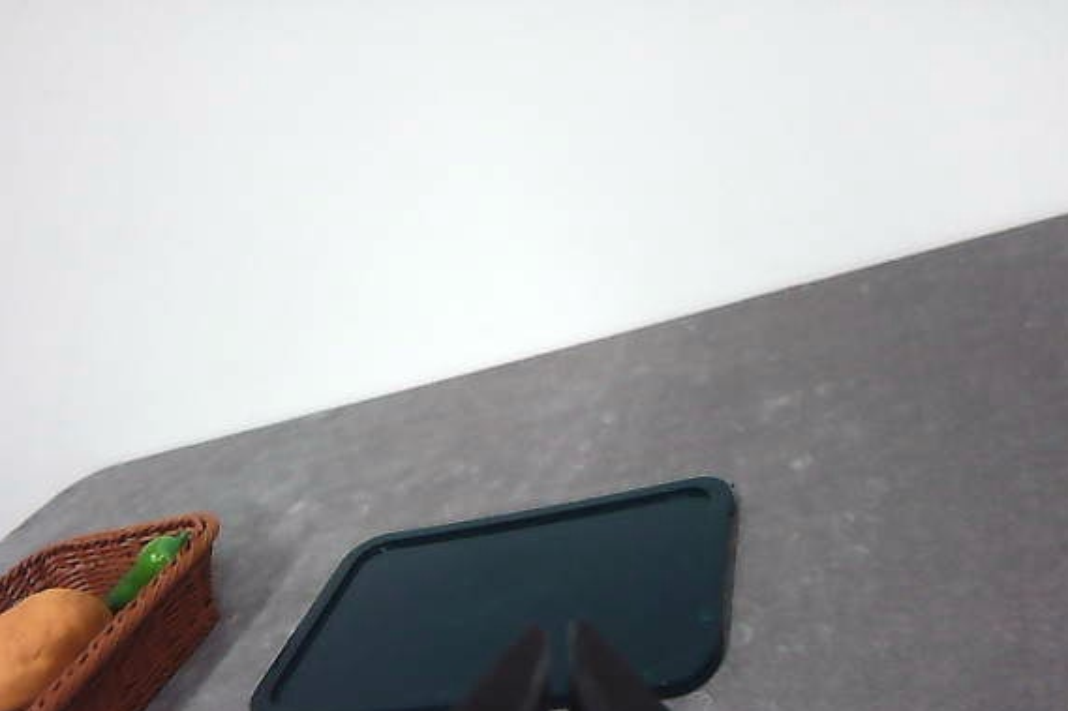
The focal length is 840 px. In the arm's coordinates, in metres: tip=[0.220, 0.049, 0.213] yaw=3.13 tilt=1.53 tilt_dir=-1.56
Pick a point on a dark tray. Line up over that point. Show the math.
Dark tray: pixel (503, 601)
Where the gripper would land: below the image
Offset right in the image ≈ -0.101 m
Offset up in the image ≈ 0.298 m
Image right, in the arm's axes = (cos(yaw), sin(yaw)) = (cos(3.13), sin(3.13)) = (-1.000, 0.012)
Image up, in the arm's axes = (-sin(yaw), cos(yaw)) = (-0.012, -1.000)
Move = offset right × image right + offset up × image up = -0.101 × (-1.000, 0.012) + 0.298 × (-0.012, -1.000) = (0.097, -0.299) m
Target = tip + move = (0.220, 0.049) + (0.097, -0.299) = (0.317, -0.250) m
Distance to move = √(0.097² + (-0.299)²) = 0.314 m
Lined up before the move (within 0.02 m)? 0.314 ≥ 0.02, so no
